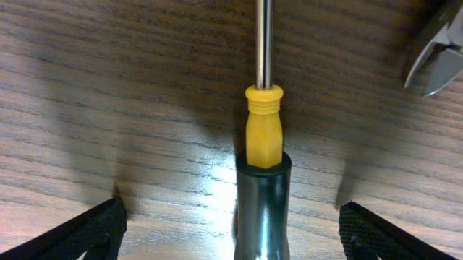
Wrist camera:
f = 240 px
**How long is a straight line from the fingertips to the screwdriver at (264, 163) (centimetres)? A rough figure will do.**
3 centimetres.

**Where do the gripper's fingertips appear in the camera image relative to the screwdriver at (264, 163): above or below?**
Below.

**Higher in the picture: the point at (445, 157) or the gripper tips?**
The point at (445, 157).

